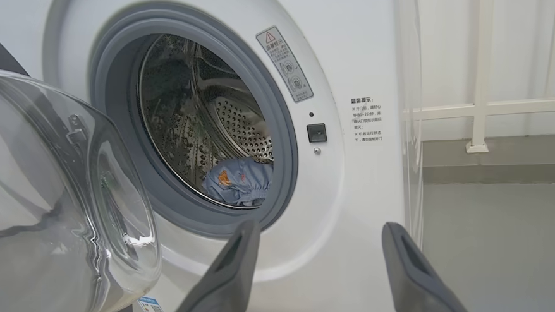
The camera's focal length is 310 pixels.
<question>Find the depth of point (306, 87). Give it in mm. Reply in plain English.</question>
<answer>The range from the camera to point (306, 87) is 333 millimetres.</answer>
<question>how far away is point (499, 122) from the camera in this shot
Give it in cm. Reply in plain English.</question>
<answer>Along the camera's viewing axis, point (499, 122) is 100.7 centimetres out.</answer>
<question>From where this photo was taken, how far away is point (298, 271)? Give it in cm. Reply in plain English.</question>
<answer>The distance from the camera to point (298, 271) is 42.6 centimetres.</answer>
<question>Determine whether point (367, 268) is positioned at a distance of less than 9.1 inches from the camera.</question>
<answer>nope</answer>
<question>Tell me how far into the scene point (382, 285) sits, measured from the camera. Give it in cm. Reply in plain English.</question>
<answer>Relative to the camera, point (382, 285) sits at a depth of 37.5 centimetres.</answer>
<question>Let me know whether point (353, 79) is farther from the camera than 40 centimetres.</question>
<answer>nope</answer>
